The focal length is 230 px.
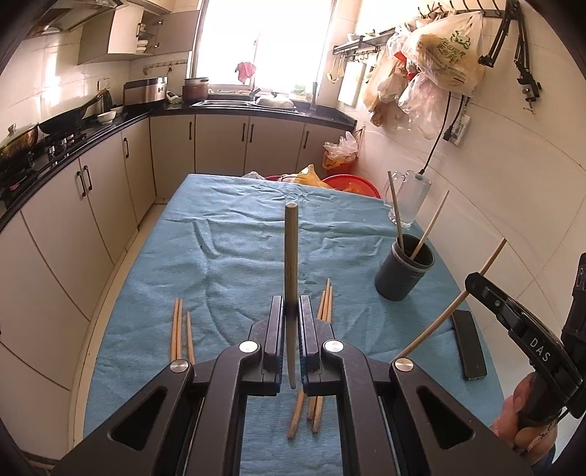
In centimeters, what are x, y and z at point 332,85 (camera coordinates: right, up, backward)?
(34.5, 133.9, -153.7)

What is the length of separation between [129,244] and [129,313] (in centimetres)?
127.8

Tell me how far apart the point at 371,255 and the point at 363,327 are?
0.187 m

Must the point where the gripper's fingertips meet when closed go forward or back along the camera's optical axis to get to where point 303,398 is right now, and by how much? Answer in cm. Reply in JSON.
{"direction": "forward", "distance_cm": 9.7}

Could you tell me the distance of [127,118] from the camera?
0.956m

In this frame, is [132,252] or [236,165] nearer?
[132,252]

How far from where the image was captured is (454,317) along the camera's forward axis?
352 mm

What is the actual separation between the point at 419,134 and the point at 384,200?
1.298 feet

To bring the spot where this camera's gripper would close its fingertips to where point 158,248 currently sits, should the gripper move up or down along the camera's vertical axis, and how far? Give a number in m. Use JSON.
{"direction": "up", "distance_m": 0.027}

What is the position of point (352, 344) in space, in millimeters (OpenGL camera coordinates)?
(91, -149, -302)

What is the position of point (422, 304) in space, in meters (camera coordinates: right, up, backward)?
(0.262, -0.121, -0.383)

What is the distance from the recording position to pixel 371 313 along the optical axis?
1.154 ft

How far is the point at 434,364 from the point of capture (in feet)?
0.924

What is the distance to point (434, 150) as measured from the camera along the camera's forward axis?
66.0 centimetres

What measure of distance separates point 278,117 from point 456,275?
1.325 meters

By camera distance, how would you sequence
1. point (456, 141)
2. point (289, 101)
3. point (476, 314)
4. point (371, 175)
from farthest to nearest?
point (289, 101), point (371, 175), point (456, 141), point (476, 314)

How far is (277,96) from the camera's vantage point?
1.408 m

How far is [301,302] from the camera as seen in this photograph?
0.113 metres

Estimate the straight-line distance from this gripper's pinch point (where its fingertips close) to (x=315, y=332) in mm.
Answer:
45

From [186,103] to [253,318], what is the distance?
1.713 metres

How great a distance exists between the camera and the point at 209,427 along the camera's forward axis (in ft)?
0.126

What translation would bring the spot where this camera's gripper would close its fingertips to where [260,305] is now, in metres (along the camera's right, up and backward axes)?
(-0.046, -0.057, -0.197)

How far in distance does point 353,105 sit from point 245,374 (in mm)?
1716

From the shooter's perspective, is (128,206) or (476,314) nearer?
(476,314)

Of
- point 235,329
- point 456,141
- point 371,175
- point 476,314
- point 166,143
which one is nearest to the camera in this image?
point 235,329

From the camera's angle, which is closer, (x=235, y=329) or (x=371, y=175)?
(x=235, y=329)

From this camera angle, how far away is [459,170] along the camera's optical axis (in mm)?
556
